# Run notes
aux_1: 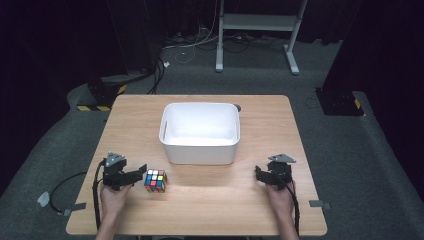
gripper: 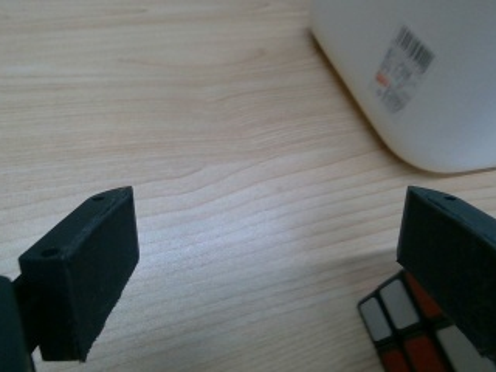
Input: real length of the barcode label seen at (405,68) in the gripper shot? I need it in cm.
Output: 4 cm
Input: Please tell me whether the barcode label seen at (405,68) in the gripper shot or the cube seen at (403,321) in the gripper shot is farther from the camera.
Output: The barcode label
